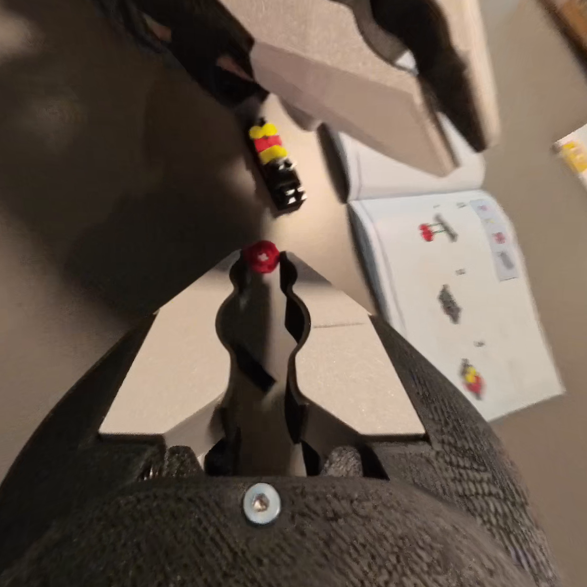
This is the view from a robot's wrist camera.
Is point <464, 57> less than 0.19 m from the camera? yes
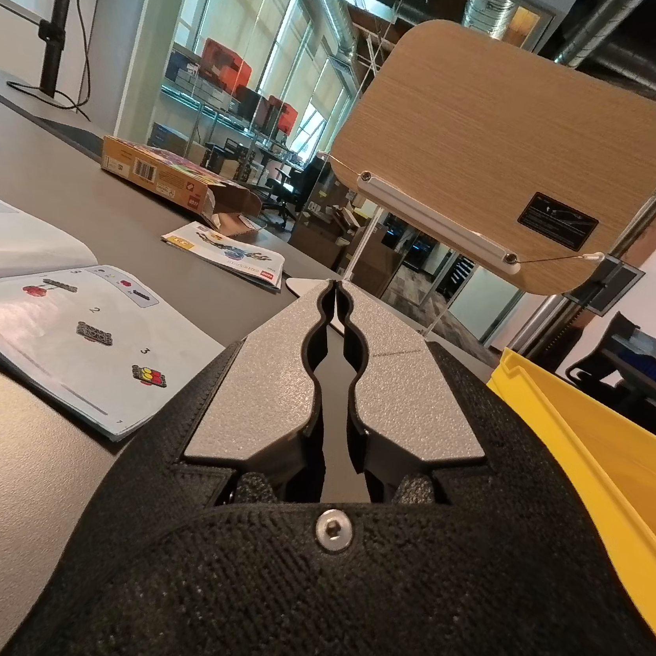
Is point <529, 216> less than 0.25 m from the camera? no
